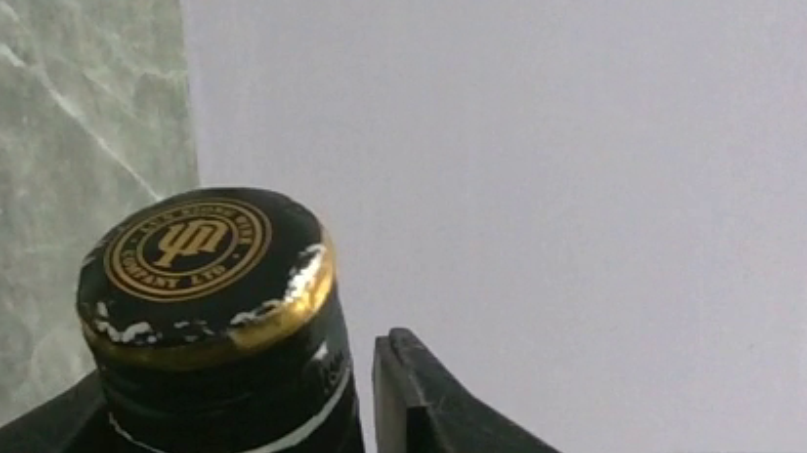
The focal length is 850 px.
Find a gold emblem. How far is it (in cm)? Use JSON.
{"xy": [196, 245], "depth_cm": 9.2}
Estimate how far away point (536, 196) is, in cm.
43.4
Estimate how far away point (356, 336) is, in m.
0.474
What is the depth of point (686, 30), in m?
0.399
